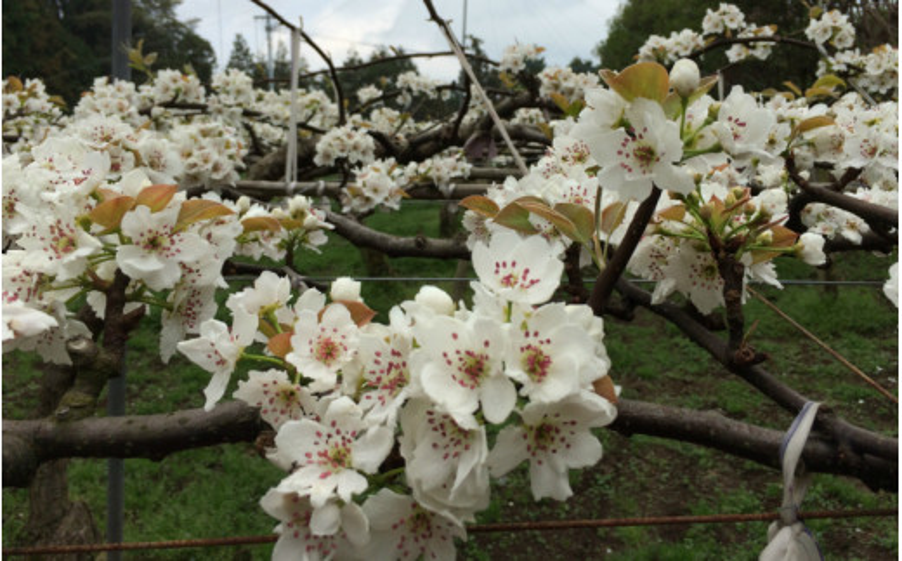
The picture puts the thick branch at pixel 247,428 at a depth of 45.4 centimeters.
